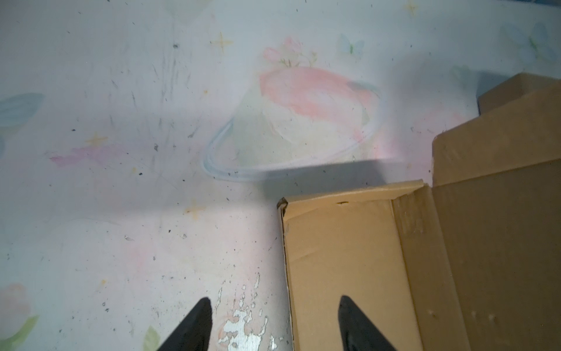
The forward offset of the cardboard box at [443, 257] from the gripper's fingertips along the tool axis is 9.8 cm.
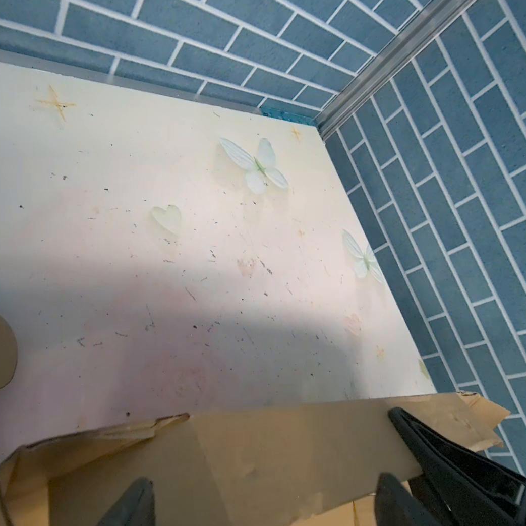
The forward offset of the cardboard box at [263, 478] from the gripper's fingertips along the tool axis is 2.5 cm.
